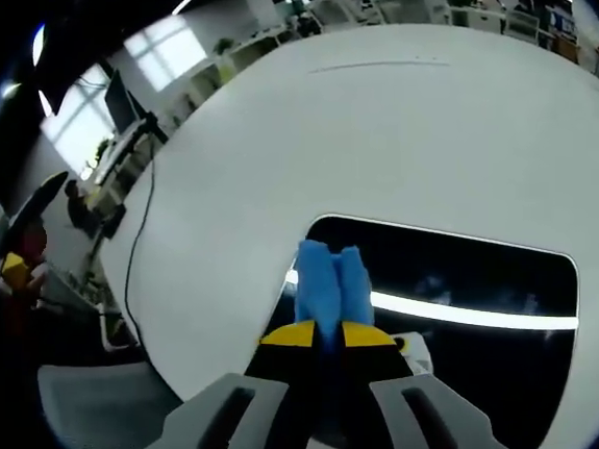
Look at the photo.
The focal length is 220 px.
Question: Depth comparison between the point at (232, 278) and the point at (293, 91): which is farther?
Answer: point at (293, 91)

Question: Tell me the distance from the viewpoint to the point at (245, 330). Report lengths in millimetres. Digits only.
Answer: 154

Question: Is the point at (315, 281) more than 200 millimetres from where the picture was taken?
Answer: no

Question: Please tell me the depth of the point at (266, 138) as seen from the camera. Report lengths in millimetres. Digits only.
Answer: 296

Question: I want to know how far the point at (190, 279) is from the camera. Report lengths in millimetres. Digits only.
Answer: 207

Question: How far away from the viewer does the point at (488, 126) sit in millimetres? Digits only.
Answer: 158

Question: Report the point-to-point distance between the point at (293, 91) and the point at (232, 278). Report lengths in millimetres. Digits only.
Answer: 361

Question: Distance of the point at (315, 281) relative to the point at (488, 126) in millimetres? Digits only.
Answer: 248

